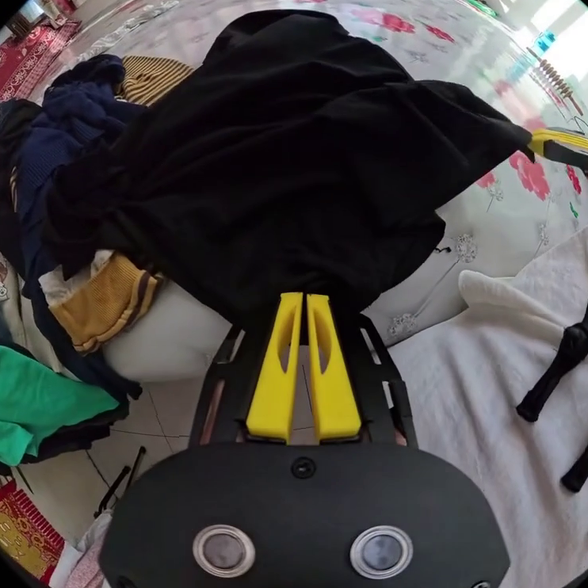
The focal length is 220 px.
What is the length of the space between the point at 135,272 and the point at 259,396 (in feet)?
0.639

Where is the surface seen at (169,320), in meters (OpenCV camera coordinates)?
(-0.133, 0.028, 0.218)

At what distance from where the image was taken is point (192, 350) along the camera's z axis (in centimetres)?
22.4

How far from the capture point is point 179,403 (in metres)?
1.117

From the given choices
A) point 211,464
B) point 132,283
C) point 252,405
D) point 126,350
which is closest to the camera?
point 211,464

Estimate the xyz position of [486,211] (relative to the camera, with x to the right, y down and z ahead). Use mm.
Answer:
(254, -111, 214)

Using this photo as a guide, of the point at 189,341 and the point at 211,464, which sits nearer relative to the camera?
the point at 211,464

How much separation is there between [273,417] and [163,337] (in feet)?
0.685

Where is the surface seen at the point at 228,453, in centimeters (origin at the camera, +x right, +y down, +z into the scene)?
(-1.8, 4.2, 4.9)

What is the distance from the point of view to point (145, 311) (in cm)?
20.8

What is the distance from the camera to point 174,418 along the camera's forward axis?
111.7 cm

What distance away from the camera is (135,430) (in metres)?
1.101

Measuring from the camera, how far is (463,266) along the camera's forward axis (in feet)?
0.691

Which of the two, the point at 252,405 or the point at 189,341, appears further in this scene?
the point at 189,341

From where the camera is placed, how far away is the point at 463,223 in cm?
21.3

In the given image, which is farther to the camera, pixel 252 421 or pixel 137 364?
pixel 137 364

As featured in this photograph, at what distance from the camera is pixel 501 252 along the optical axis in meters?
0.210

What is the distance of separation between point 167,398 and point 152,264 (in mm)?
1280

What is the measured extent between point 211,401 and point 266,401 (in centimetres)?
1.9

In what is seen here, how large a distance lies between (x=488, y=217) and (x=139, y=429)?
6.077 ft

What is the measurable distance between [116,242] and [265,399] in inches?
8.44

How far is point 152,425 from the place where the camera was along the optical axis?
111.2 cm

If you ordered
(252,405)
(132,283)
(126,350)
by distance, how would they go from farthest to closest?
(126,350)
(132,283)
(252,405)
